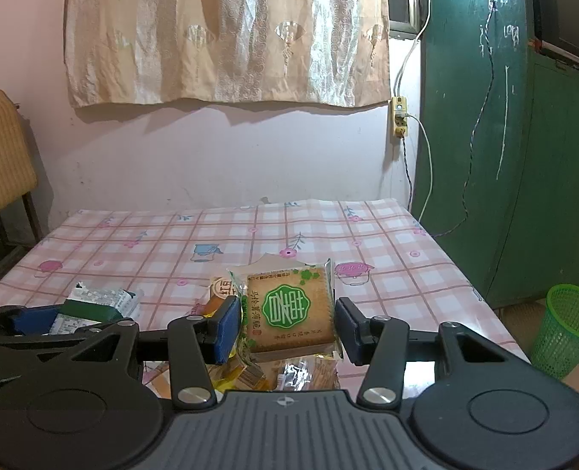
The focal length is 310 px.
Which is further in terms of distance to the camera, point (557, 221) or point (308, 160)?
point (308, 160)

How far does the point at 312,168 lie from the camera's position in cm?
118.1

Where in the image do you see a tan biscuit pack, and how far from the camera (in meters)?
(289, 310), 0.130 meters

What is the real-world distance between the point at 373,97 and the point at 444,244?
1.934ft

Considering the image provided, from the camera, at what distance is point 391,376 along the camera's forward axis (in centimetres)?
6.2

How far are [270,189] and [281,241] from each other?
2.130 ft

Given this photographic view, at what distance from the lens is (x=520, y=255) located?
69.5 centimetres

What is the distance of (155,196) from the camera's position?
46.01 inches

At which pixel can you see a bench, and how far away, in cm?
[145,246], 57.1 cm

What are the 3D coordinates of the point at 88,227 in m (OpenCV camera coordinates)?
(-0.482, -0.014, 0.641)

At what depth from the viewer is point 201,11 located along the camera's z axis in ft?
2.830

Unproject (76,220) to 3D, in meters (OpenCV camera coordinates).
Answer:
(-0.547, -0.033, 0.672)

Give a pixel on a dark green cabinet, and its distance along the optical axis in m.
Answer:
(519, 170), 0.590 m

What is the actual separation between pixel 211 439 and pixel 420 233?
59.7 cm

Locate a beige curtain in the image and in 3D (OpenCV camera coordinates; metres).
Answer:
(226, 29), at (-0.217, -0.701, 0.891)

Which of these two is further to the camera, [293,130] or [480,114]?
[293,130]

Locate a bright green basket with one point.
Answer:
(570, 328)

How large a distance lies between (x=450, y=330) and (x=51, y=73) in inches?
57.10

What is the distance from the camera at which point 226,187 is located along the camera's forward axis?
118.5 centimetres

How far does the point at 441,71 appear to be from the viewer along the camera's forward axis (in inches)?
34.26

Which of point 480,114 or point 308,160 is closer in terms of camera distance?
point 480,114

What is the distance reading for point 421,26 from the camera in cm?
91.9
